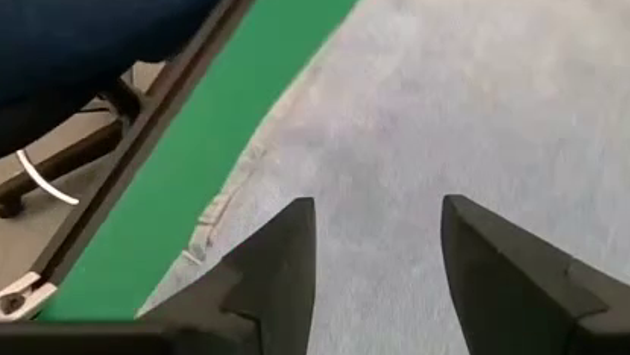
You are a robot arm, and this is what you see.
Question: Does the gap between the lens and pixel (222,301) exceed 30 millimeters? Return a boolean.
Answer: True

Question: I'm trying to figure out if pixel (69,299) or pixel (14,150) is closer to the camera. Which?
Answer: Between pixel (69,299) and pixel (14,150), the one that comes first in depth is pixel (69,299).

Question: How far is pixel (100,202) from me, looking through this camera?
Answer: Pixel (100,202) appears at a camera distance of 278 millimeters.

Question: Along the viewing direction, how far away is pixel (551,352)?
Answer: Pixel (551,352) is at a depth of 63 millimeters.

